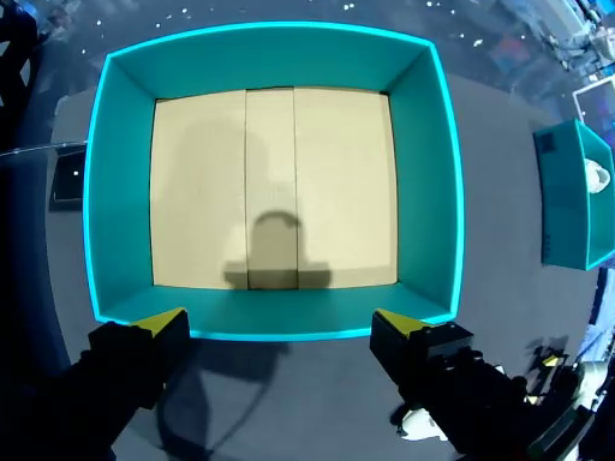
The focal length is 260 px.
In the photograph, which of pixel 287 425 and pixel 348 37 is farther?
pixel 287 425

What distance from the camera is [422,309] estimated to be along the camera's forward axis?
239 millimetres

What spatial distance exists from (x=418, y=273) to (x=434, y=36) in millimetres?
450

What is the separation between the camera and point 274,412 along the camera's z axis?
0.347 m

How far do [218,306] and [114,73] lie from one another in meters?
0.299

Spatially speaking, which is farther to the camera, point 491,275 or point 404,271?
point 491,275

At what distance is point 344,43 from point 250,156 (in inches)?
7.37

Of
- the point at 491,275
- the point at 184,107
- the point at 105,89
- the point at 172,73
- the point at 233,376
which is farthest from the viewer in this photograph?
the point at 491,275

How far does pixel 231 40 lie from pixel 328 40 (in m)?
0.102

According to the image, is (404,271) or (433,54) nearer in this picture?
(433,54)

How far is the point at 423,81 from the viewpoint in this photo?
0.235 metres

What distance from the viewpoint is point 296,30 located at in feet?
0.642

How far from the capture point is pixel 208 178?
31.8 centimetres

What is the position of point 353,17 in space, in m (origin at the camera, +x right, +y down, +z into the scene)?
(0.090, -0.375, 0.328)

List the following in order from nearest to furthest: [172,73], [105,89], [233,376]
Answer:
[105,89]
[172,73]
[233,376]

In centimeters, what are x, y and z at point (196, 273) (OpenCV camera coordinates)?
(-15.1, 6.0, 32.2)

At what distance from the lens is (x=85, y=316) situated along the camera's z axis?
30.7 cm

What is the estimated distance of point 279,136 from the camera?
1.062 feet

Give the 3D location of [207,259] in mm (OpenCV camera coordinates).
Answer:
(-134, 40, 323)

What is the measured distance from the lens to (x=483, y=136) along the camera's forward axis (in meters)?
0.362

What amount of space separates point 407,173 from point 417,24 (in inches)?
13.33

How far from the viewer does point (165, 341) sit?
75mm

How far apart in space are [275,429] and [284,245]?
33.7 centimetres
